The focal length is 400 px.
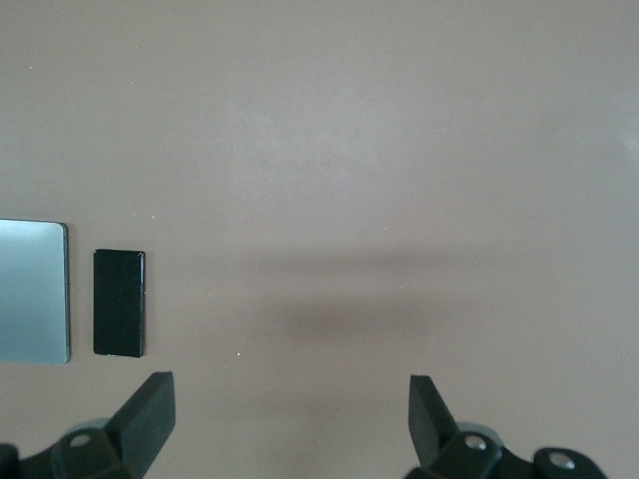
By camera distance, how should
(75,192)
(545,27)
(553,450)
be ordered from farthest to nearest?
(75,192) > (545,27) > (553,450)

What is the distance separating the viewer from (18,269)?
1.900ft

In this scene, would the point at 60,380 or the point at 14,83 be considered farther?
the point at 60,380

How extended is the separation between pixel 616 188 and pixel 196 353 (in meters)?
0.647

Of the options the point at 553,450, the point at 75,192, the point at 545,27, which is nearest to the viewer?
the point at 553,450

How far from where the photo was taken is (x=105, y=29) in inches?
21.43

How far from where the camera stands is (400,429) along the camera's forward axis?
0.599m

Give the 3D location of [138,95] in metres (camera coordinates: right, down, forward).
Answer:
(-0.251, -0.200, 0.554)

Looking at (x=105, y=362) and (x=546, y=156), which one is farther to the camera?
(x=105, y=362)

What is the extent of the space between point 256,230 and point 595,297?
49.7cm

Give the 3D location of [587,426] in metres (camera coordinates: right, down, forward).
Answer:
(0.402, 0.281, 0.590)

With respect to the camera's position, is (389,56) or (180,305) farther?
(180,305)

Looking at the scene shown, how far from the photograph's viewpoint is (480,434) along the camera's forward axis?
106 mm

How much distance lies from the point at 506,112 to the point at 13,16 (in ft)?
2.250

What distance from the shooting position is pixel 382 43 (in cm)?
53.7

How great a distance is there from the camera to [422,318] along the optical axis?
0.578 metres

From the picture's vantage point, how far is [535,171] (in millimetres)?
550

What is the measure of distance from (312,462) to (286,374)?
0.148 m

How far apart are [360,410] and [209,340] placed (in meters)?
0.250

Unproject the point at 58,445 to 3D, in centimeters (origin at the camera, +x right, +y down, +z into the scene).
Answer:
(-6.8, 5.4, 10.4)

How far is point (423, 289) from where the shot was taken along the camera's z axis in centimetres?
57.4

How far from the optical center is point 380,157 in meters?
0.554

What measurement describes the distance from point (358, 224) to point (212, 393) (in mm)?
336
